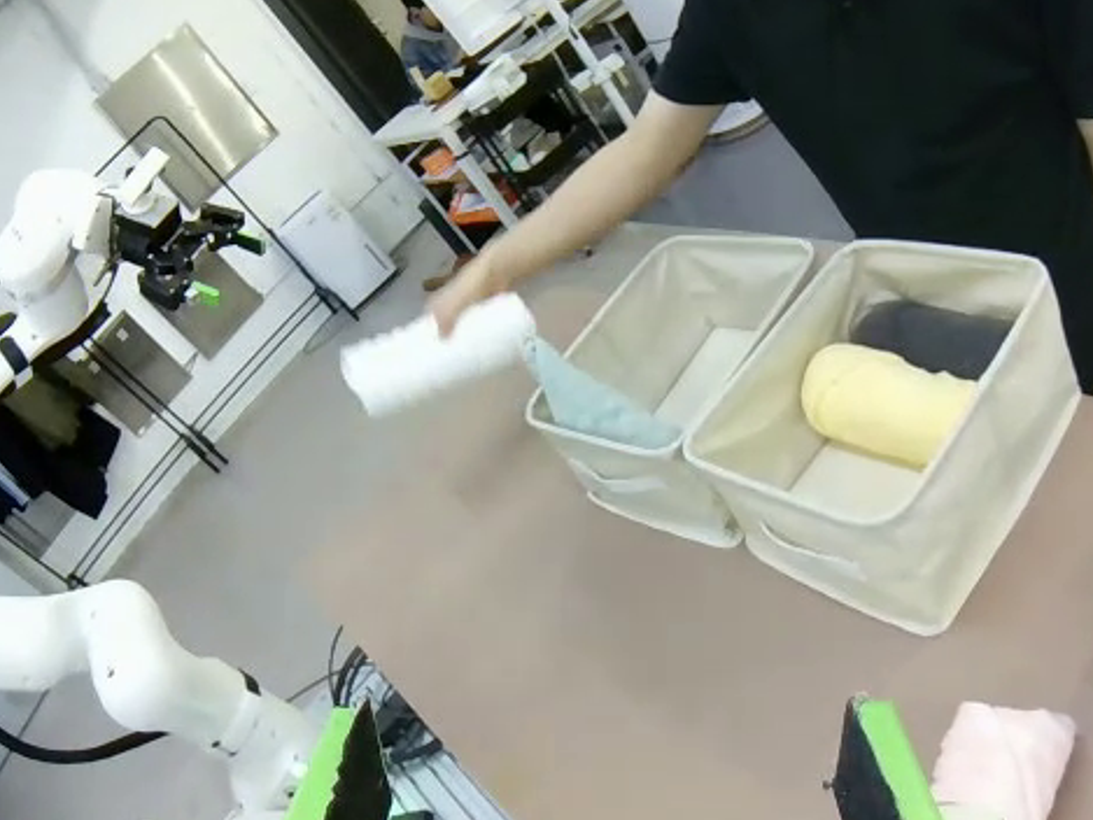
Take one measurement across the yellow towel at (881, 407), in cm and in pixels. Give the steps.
Physical size: about 8.5 cm
Endpoints: (867, 450), (898, 357)
Size in pixels = sqrt((898 - 867)^2 + (450 - 357)^2) = 98 px
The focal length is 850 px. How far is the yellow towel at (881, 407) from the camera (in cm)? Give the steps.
Distance = focal length * physical size / size in pixels = 850 * 8.5 / 98 = 73.7 cm
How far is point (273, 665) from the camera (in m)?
2.579
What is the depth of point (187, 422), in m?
3.947
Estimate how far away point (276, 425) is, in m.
3.822
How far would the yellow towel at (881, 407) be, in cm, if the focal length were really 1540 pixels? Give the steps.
Distance = focal length * physical size / size in pixels = 1540 * 8.5 / 98 = 133.6 cm
